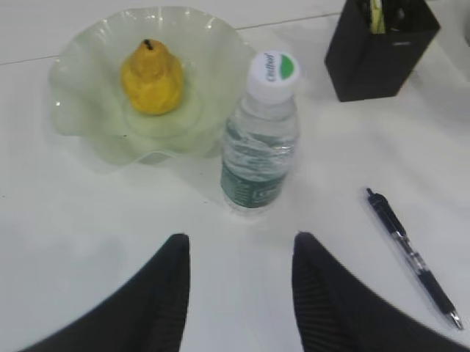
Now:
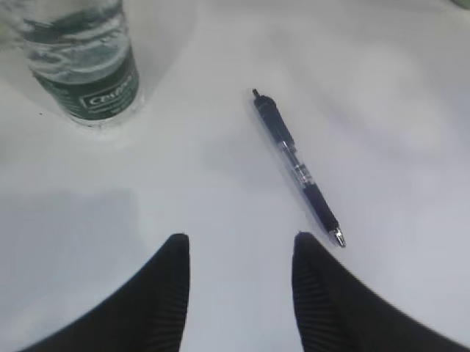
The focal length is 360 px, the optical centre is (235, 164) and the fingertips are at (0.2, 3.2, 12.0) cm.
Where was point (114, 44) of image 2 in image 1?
[280, 162]
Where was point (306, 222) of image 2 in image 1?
[423, 306]
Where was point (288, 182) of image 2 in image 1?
[404, 268]
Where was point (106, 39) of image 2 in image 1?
[277, 159]
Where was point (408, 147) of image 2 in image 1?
out of view
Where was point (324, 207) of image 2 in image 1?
[439, 292]
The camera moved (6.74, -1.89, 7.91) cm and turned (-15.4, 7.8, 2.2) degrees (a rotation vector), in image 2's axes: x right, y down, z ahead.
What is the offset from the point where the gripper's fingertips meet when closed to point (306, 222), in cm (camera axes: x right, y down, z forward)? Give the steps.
Same point in image 1: (423, 306)
Lens distortion: small
Without the rotation = (423, 306) rotated by (15.4, -7.8, -2.2) degrees = (358, 192)
Shift in x = 358 - 306 = 52 px
Pixels from centre = 358 - 235 = 123 px
Depth = (focal length * move right - pixels from centre * move ahead) / shift = (360 * 6.74 - 123 * 7.91) / 52 = (2426.4 - 972.93) / 52 = 1453.47 / 52 = 28.0 cm
Right of the camera = (x - centre x) * depth / focal length = (306 - 235) * 28.0 / 360 = 5.5 cm
Down from the camera = (y - centre y) * depth / focal length = (222 - 164) * 28.0 / 360 = 4.5 cm
From the fingertips = (right, down, depth) - fingertips = (5.5, 4.5, 28.0) - (0.2, 3.2, 12.0) = (5.3, 1.3, 16.0) cm
If I closed now, would that point be between the fingertips? no
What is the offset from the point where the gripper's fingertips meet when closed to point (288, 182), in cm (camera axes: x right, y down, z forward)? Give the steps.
Same point in image 1: (404, 268)
Lens distortion: small
Without the rotation = (404, 268) rotated by (15.4, -7.8, -2.2) degrees = (344, 161)
Shift in x = 344 - 288 = 56 px
Pixels from centre = 344 - 235 = 109 px
Depth = (focal length * move right - pixels from centre * move ahead) / shift = (360 * 6.74 - 109 * 7.91) / 56 = (2426.4 - 862.19) / 56 = 1564.21 / 56 = 27.9 cm
Right of the camera = (x - centre x) * depth / focal length = (288 - 235) * 27.9 / 360 = 4.1 cm
Down from the camera = (y - centre y) * depth / focal length = (182 - 164) * 27.9 / 360 = 1.4 cm
From the fingertips = (right, down, depth) - fingertips = (4.1, 1.4, 27.9) - (0.2, 3.2, 12.0) = (3.9, -1.8, 15.9) cm
If I closed now, would that point be between the fingertips? no
